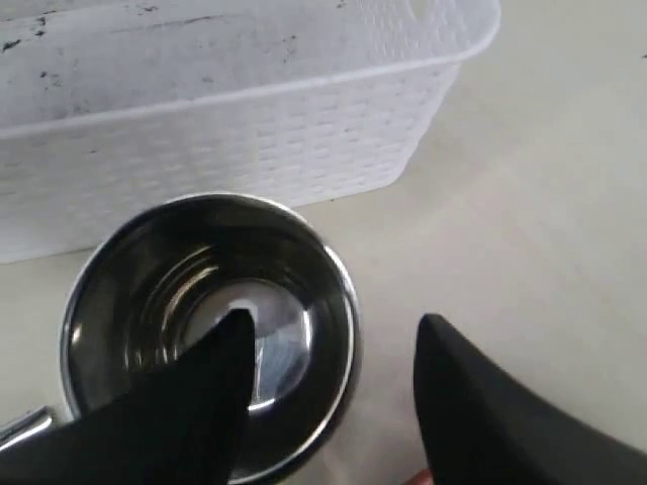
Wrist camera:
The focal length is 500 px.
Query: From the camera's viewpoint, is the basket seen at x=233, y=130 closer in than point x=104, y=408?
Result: nope
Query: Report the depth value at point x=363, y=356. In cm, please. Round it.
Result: 19 cm
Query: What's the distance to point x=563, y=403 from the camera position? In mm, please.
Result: 183 mm
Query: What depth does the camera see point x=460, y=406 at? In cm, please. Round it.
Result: 9 cm
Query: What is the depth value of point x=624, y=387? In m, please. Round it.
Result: 0.19 m
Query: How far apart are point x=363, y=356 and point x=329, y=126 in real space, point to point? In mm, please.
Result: 88 mm
